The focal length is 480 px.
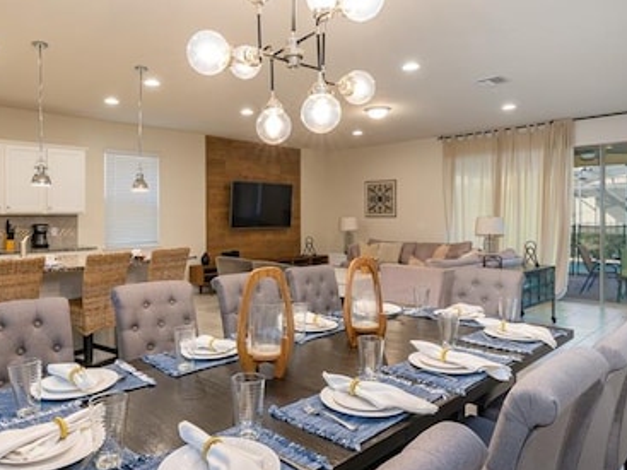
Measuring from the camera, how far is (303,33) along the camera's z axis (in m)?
3.58

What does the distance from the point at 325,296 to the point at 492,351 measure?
4.03 ft

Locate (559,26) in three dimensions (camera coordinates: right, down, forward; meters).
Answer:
(1.83, -1.57, 3.71)

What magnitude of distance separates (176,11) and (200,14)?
165 millimetres

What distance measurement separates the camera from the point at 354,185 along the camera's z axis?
9933 millimetres

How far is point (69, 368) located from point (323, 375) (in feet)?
2.84

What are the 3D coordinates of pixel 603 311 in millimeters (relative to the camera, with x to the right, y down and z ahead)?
(3849, 1019, 6727)

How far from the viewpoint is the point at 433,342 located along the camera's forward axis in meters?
2.19

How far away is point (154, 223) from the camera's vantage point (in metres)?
7.36

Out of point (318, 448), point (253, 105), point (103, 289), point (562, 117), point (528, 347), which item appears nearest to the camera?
point (318, 448)

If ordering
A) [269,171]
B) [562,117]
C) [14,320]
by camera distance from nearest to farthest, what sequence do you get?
[14,320] < [562,117] < [269,171]

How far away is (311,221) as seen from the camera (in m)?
10.1

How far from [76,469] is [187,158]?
7.10 m

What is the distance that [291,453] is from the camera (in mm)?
1160

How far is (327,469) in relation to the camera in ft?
3.65

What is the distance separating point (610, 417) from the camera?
1.71m

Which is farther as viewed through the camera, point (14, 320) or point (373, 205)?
point (373, 205)

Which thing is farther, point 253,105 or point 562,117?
point 562,117

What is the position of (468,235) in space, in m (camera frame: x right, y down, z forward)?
(2.60, -0.01, 8.33)

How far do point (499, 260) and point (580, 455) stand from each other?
5230mm

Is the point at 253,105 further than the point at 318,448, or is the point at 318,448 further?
the point at 253,105

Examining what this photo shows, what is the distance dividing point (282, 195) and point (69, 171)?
4.13m

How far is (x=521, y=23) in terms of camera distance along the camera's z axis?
362 centimetres
